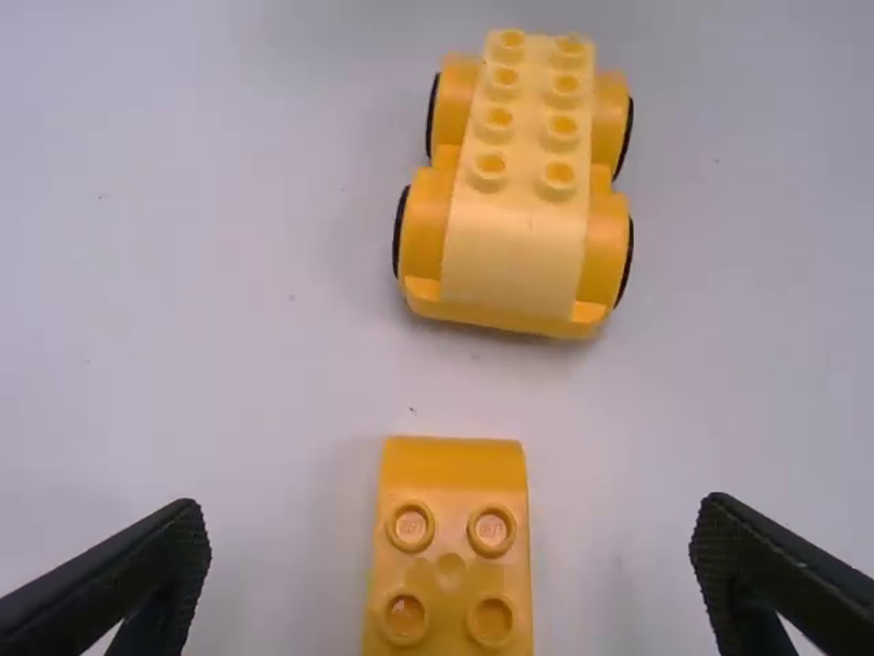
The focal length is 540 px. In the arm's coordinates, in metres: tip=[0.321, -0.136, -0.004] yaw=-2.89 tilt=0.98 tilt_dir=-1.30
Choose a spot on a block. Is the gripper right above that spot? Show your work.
Block: at (451, 577)
Where the gripper would land: (454, 539)
Offset right in the picture ≈ -0.001 m
Offset up in the picture ≈ -0.007 m
Picture right, in the arm's axes = (cos(yaw), sin(yaw)) = (cos(-2.89), sin(-2.89)) = (-0.969, -0.249)
Picture up, in the arm's axes = (-sin(yaw), cos(yaw)) = (0.249, -0.969)
Move = offset right × picture right + offset up × picture up = -0.001 × (-0.969, -0.249) + (-0.007) × (0.249, -0.969) = (-0.001, 0.007) m
New position = tip + move = (0.321, -0.136) + (-0.001, 0.007) = (0.320, -0.129) m
Length of the move = √((-0.001)² + 0.007²) = 0.007 m
Lined up (within 0.02 m)? 0.007 < 0.02, so yes
